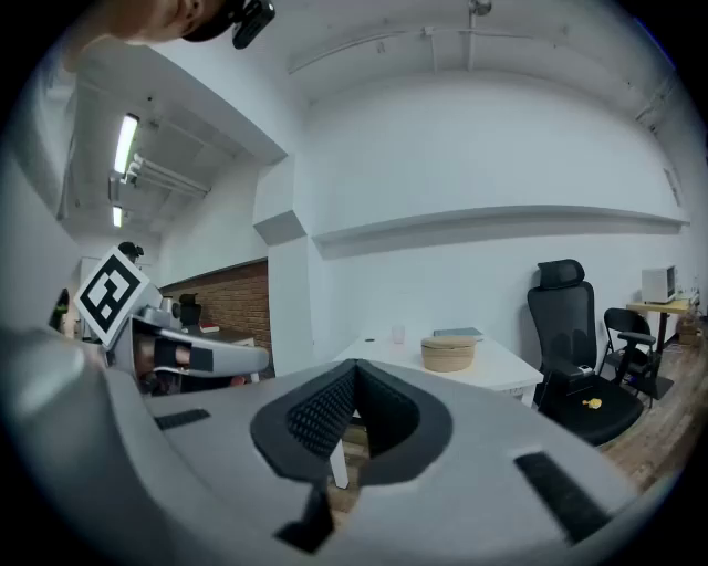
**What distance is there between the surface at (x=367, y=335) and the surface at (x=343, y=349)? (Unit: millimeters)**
Approx. 231 mm.

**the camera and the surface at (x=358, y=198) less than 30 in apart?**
No.

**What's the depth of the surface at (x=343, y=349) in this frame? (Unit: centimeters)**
Approx. 119.7 cm.

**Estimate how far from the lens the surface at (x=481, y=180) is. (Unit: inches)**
Approx. 31.0 in.

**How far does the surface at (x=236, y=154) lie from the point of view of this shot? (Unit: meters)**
Approx. 1.987 m.

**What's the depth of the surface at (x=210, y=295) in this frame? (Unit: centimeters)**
Approx. 203.3 cm.

